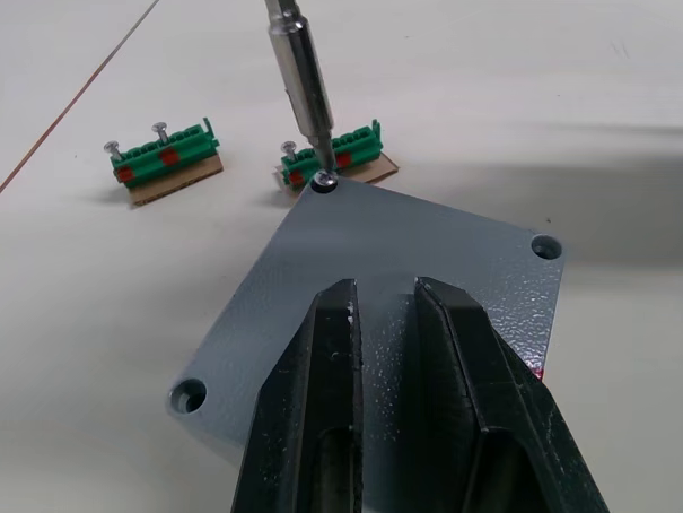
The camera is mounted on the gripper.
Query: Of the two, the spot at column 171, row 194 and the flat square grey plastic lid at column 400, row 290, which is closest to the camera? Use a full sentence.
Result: Weighing the spot at column 171, row 194 against the flat square grey plastic lid at column 400, row 290 for camera distance, the nearer is the flat square grey plastic lid at column 400, row 290.
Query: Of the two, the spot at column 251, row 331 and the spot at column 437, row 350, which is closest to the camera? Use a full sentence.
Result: Weighing the spot at column 251, row 331 against the spot at column 437, row 350 for camera distance, the nearer is the spot at column 437, row 350.
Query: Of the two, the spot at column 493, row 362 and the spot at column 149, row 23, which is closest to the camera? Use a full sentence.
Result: Weighing the spot at column 493, row 362 against the spot at column 149, row 23 for camera distance, the nearer is the spot at column 493, row 362.
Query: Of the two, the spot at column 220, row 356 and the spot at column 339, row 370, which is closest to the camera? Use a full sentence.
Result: Weighing the spot at column 220, row 356 against the spot at column 339, row 370 for camera distance, the nearer is the spot at column 339, row 370.
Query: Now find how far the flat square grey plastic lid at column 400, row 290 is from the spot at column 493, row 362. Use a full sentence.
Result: The vector from the spot at column 493, row 362 to the flat square grey plastic lid at column 400, row 290 has a length of 3.9 centimetres.
